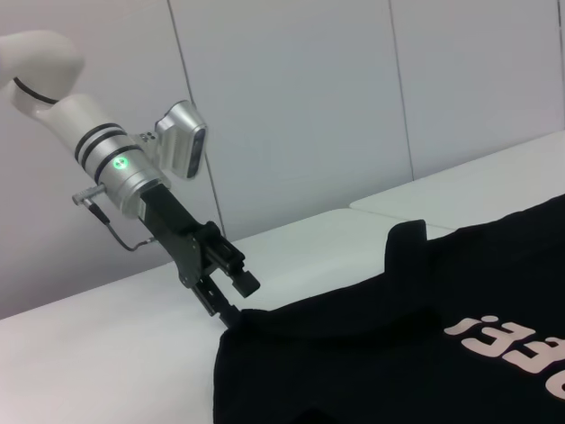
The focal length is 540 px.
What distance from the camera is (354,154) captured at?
1.006 m

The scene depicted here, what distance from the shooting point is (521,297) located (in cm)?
50.6

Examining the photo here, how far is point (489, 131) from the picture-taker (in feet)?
3.655

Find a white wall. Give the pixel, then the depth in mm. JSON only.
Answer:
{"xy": [309, 102], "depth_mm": 951}

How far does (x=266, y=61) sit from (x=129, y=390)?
595 mm

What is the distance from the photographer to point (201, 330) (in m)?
0.584

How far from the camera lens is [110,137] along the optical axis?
55.4cm

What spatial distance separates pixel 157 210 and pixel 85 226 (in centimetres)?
36.9

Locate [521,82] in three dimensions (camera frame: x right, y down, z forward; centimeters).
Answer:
(48.6, -26.4, 111.6)

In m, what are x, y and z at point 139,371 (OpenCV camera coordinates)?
(-0.136, 0.152, 0.523)

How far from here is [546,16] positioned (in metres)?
1.104

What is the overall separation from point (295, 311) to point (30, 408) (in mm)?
259

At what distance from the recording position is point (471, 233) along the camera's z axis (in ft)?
2.222

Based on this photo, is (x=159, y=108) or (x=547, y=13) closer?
(x=159, y=108)

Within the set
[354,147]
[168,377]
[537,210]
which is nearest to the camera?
[168,377]

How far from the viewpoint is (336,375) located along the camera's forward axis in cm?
43.6

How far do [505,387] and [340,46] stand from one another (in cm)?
70.5

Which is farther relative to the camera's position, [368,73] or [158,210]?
[368,73]
